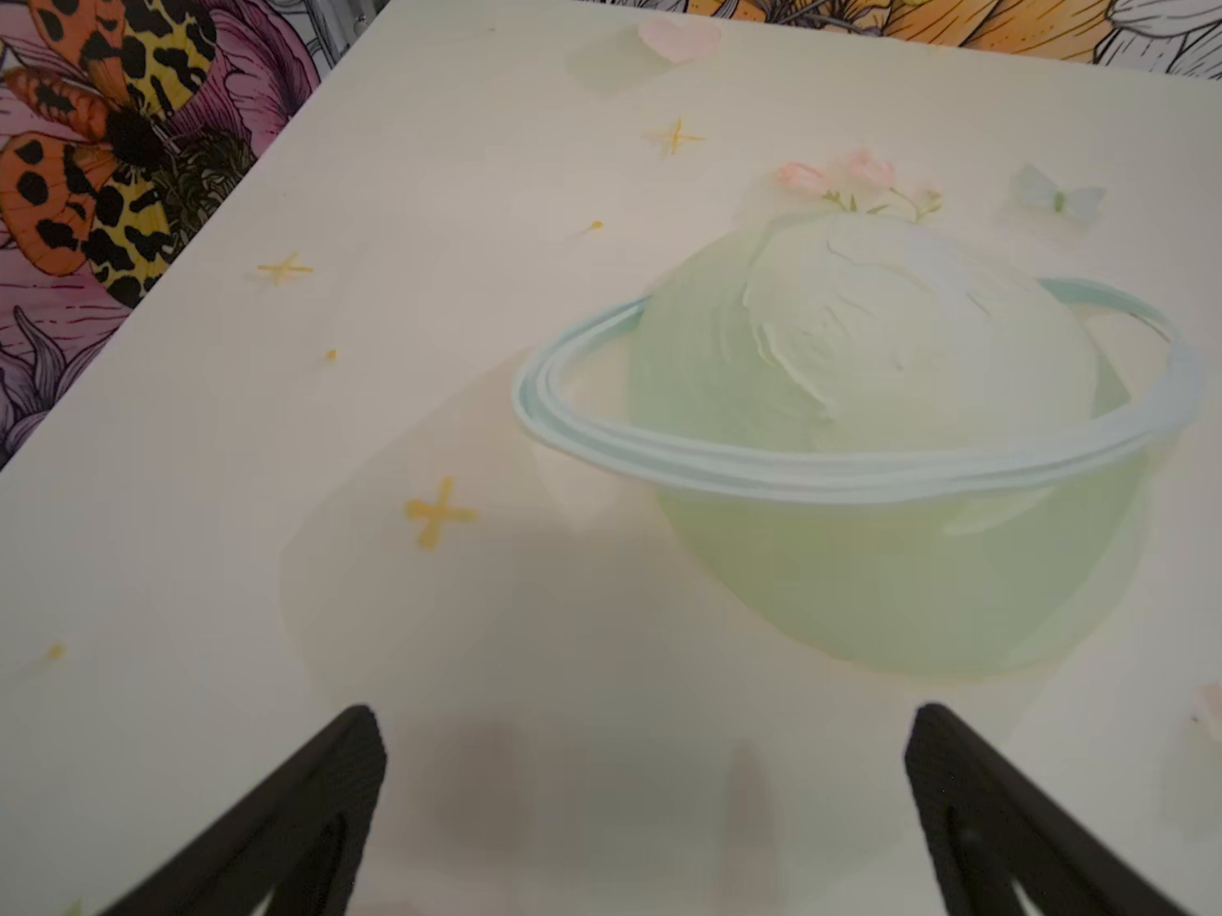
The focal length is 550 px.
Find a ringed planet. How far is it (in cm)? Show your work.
Location: (861, 429)
Endpoints: (584, 320), (1140, 537)
Apparent size = sqrt((1140 - 584)^2 + (537 - 320)^2) = 597 px
True size ≈ 21.8 cm
Distance from the camera = focal length * true size / apparent size = 550 * 21.8 / 597 = 20.1 cm
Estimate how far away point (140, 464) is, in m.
0.199
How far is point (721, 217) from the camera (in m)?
0.272
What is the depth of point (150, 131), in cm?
27.1
